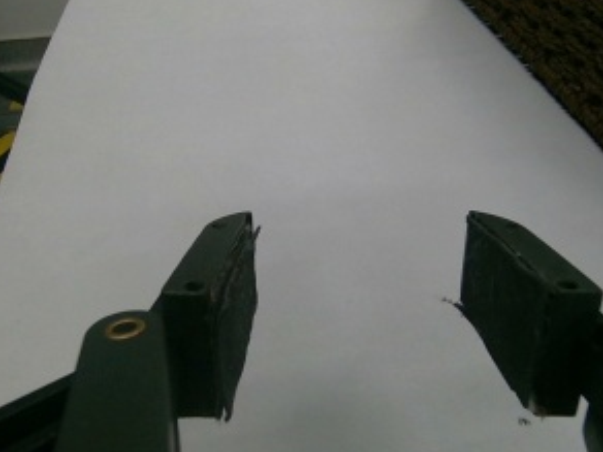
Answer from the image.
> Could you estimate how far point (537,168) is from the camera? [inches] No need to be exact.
8 inches
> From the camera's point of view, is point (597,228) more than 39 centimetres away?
No
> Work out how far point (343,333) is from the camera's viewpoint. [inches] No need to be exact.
6 inches
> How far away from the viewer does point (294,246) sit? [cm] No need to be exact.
18 centimetres
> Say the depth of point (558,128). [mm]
220 millimetres
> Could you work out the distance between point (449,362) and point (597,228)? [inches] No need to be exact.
4 inches
